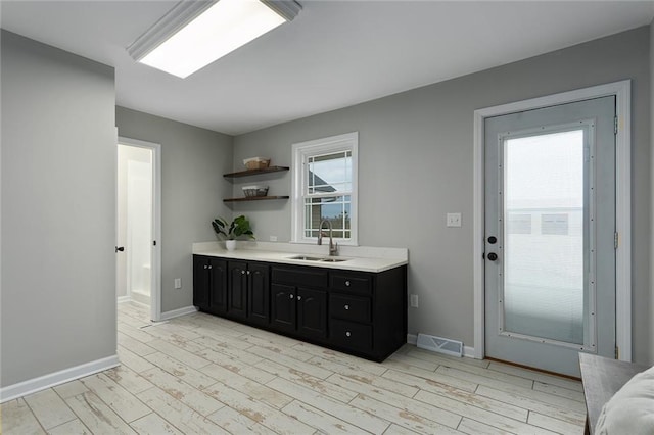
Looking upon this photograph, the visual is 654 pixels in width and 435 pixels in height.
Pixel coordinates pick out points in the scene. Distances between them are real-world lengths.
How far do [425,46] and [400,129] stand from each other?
0.94 meters

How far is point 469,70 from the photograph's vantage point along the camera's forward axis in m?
2.77

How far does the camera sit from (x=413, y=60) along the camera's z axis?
259cm

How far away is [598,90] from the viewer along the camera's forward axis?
228 cm

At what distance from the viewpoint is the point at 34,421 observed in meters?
1.93

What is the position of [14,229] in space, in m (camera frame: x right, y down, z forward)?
(-2.20, 0.08, 2.22)

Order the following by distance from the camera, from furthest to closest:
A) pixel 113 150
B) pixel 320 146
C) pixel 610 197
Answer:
pixel 320 146
pixel 113 150
pixel 610 197

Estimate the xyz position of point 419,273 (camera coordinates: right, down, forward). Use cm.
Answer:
(91, 55, 309)

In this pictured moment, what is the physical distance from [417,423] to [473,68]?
2.77 metres

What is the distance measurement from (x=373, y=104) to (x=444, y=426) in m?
2.92

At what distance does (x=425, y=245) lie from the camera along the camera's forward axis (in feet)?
10.0

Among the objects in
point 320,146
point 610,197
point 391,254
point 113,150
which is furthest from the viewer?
point 320,146

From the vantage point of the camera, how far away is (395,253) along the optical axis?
3234mm

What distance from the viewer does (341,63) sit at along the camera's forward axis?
2635mm

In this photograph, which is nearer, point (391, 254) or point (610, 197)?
point (610, 197)

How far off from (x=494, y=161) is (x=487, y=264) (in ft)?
2.96

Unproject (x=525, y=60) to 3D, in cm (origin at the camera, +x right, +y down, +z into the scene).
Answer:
(162, -128, 256)

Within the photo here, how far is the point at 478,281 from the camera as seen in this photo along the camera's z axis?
108 inches

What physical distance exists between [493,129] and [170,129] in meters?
3.73

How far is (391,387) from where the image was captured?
2.31 m

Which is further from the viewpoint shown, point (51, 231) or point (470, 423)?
point (51, 231)

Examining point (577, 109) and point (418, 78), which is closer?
point (577, 109)

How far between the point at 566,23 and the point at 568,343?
2302 mm
